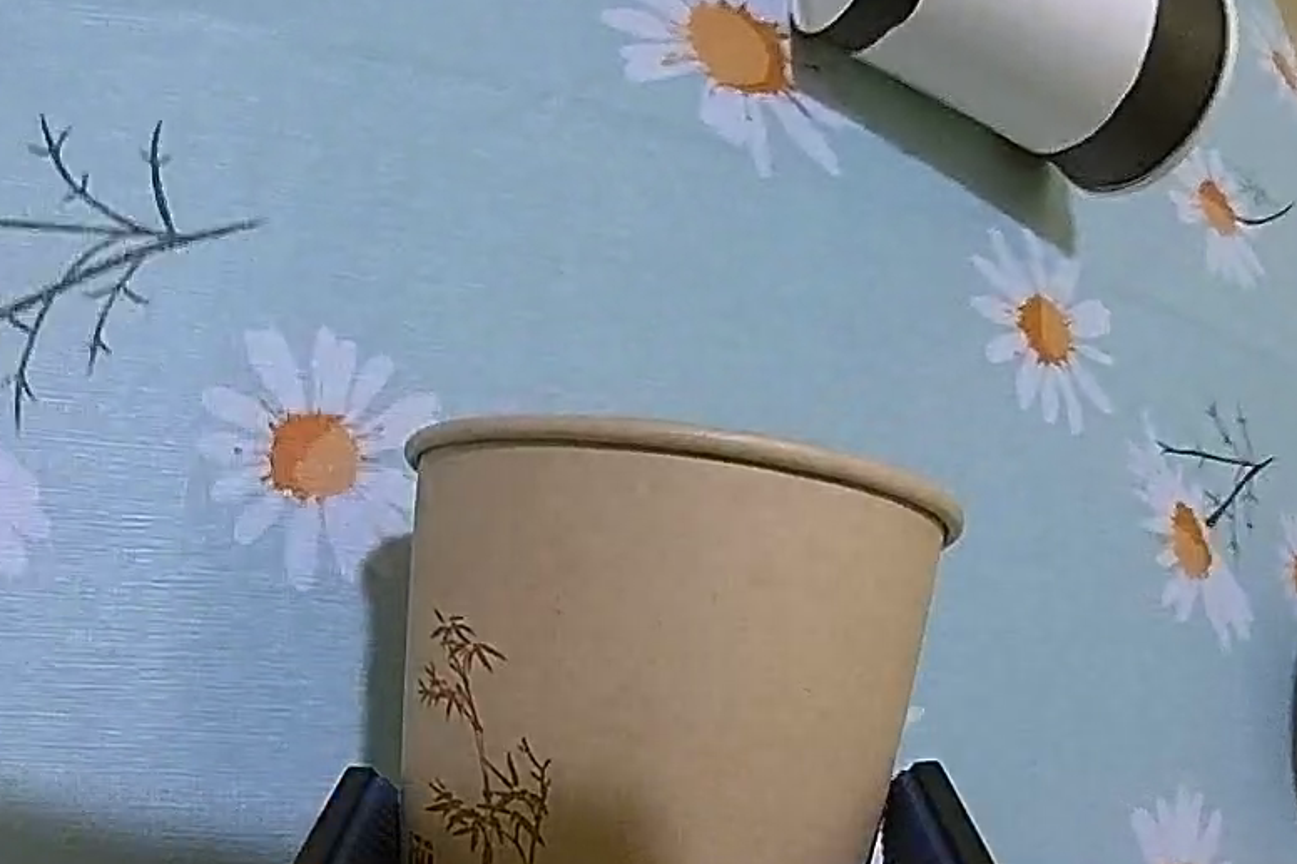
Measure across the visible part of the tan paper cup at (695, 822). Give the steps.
Actual size ≈ 5.1 cm
Endpoints: (405, 816), (874, 827)
Size in the image = √((874 − 405)² + (827 − 816)²) = 469 px
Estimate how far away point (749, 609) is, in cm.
9.8
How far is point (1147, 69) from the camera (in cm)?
19.9
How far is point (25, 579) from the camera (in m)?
0.131
